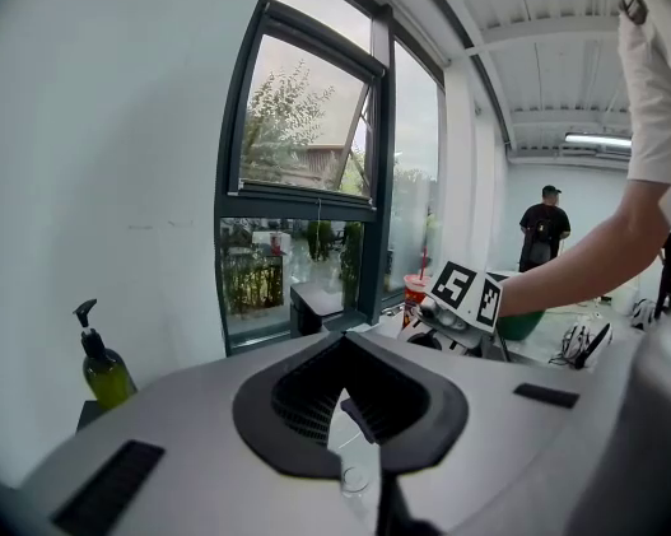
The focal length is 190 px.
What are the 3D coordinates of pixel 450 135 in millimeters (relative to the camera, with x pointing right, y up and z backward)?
(936, 1055, -1188)

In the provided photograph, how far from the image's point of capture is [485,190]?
1.794m

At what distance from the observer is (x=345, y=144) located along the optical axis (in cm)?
82.7

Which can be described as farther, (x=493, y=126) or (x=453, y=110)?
(x=493, y=126)

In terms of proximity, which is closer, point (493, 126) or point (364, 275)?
point (364, 275)

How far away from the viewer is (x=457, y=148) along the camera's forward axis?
46.35 inches

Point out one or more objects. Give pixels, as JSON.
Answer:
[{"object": "person", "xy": [546, 224]}]

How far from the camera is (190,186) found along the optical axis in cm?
27.3

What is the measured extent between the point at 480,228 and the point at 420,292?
7.078 feet

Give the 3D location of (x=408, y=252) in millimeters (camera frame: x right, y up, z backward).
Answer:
(615, 122, -1563)

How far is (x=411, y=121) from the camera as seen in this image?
114.9 centimetres

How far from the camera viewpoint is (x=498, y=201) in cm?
219.4

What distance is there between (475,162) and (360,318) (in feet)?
4.985

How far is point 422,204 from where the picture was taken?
152.8cm

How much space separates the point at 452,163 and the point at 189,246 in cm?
171.1

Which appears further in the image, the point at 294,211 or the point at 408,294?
the point at 294,211

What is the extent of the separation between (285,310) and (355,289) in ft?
1.388

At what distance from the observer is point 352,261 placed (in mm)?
1129
